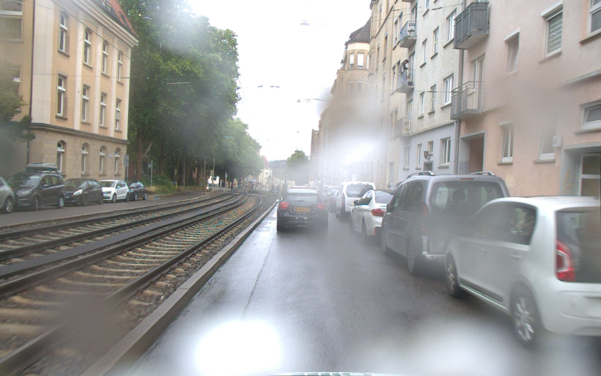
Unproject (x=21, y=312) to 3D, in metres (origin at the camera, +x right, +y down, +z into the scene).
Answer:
(-3.31, 1.42, 5.90)

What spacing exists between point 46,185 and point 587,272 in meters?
23.6

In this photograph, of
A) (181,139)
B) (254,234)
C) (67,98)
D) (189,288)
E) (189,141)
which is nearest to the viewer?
(189,288)

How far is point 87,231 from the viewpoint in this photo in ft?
49.4

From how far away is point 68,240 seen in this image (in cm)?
1198

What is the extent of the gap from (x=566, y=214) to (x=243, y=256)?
24.0 ft

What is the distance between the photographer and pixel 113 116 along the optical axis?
4409 cm

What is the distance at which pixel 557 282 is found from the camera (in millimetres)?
4730

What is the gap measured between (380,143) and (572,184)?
94.0 ft

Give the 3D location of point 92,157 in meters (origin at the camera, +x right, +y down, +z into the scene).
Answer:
(-16.91, -2.11, 40.22)

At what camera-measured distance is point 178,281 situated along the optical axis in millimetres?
8008

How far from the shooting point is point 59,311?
608cm

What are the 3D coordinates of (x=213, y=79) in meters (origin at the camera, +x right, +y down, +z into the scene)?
(-9.90, -10.77, 54.30)

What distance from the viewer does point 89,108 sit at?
3959 cm

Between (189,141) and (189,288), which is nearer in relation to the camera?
(189,288)

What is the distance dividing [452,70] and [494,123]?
19.5 feet

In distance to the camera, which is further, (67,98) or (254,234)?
(67,98)

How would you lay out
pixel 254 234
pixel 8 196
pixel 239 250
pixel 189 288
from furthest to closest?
1. pixel 8 196
2. pixel 254 234
3. pixel 239 250
4. pixel 189 288

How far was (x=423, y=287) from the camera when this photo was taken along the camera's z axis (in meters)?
8.26

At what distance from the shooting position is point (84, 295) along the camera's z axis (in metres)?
7.10

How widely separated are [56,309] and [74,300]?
26.3 inches

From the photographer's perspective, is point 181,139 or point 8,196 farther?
point 181,139

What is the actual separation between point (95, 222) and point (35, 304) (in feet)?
37.6
